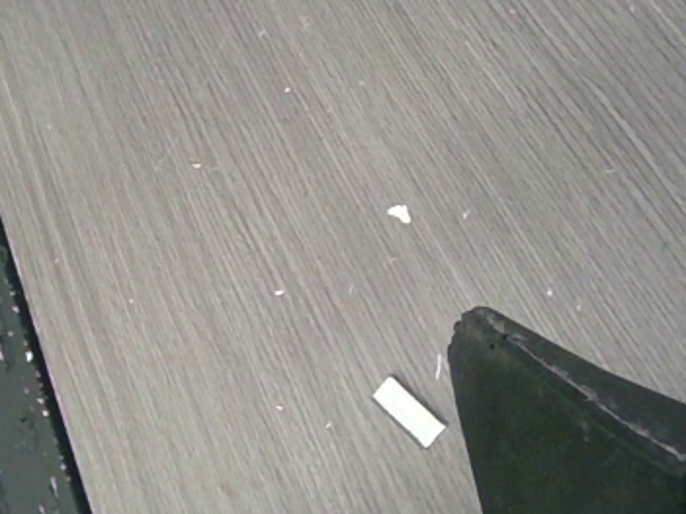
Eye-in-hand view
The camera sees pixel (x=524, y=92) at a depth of 35.3cm.
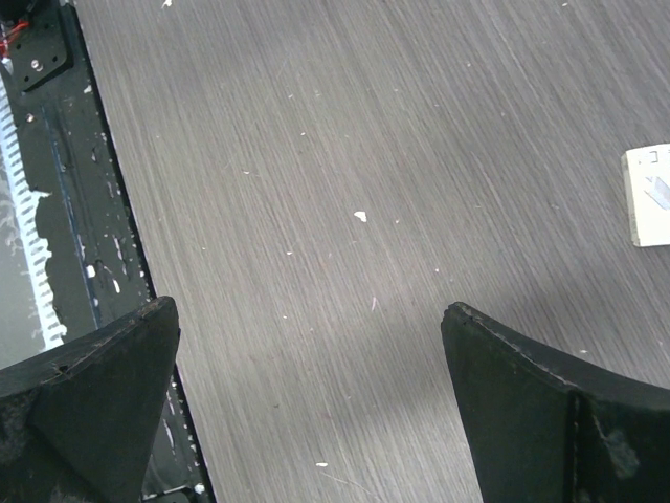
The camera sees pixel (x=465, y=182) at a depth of 31.9cm.
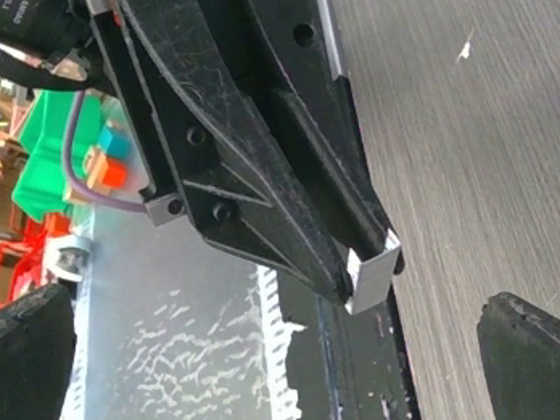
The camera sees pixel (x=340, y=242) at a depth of 21.2cm.
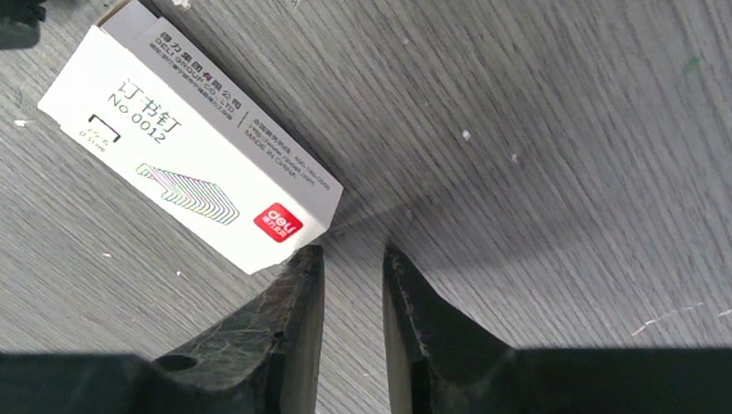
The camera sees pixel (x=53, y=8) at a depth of 11.5cm.
